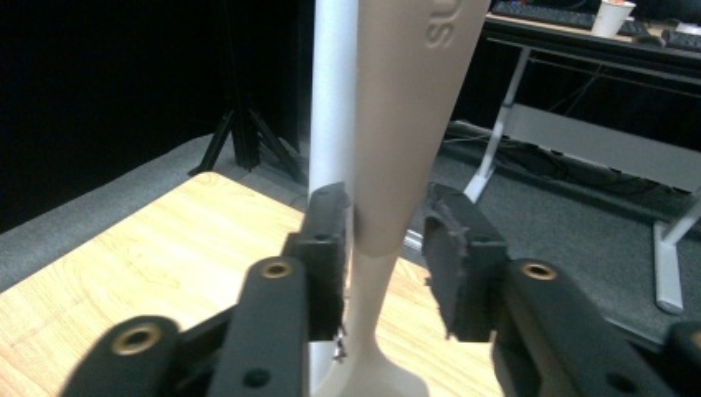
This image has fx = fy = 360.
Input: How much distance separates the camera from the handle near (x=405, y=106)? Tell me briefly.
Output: Looks like 7.4 cm.
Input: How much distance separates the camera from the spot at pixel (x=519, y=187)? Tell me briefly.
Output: Looks like 170.4 cm.
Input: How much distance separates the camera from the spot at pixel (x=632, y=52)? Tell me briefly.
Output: Looks like 75.8 cm.
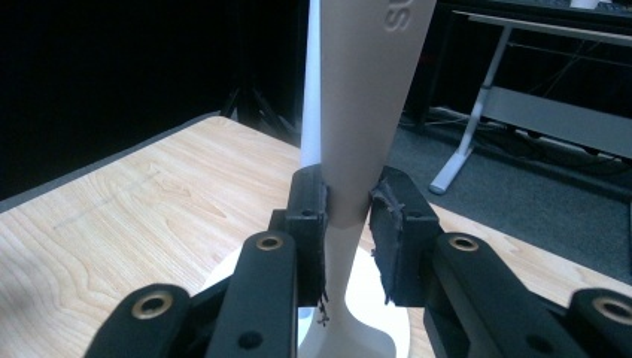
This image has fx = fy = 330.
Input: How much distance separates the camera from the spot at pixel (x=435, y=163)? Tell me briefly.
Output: Looks like 167.1 cm.
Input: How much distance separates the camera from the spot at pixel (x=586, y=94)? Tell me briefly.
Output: Looks like 146.5 cm.
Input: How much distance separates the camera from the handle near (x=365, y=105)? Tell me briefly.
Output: Looks like 7.4 cm.
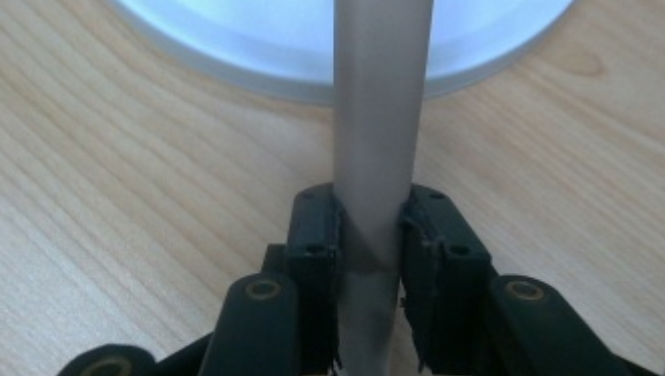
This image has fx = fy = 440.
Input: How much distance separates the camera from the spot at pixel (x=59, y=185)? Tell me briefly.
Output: Looks like 12.8 cm.
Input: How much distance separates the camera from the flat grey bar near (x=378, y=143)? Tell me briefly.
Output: Looks like 8.1 cm.
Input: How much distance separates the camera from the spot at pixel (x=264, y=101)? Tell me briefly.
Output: Looks like 14.4 cm.
